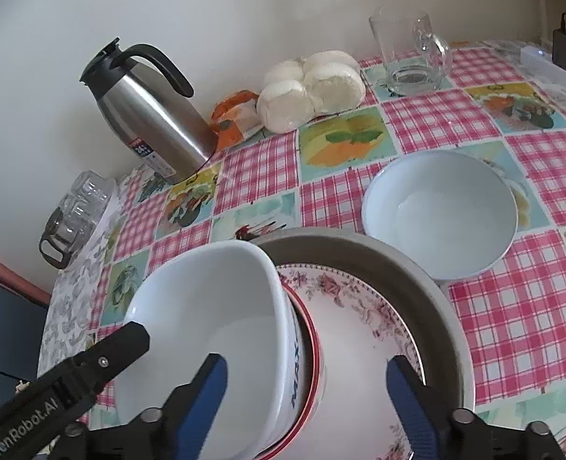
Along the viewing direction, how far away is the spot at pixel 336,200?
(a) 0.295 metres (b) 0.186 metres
a
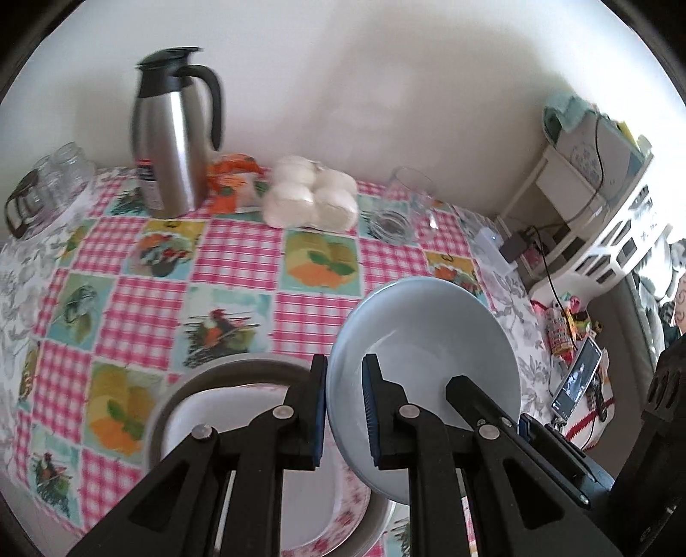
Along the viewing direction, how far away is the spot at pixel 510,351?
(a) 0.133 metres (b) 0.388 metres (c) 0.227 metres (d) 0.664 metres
a
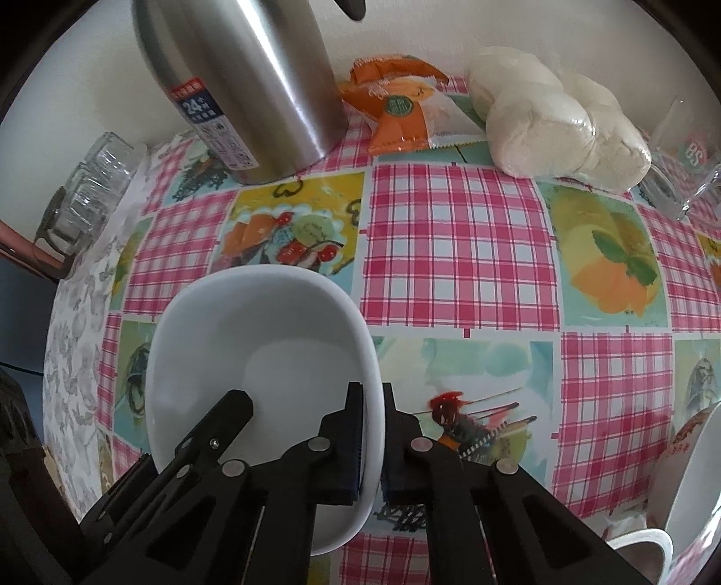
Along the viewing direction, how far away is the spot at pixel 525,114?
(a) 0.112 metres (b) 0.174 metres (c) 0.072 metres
a
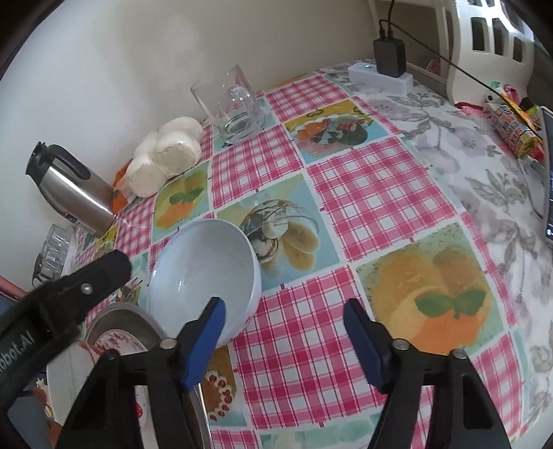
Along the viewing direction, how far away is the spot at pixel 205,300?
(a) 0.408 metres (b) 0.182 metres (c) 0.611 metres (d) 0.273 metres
b
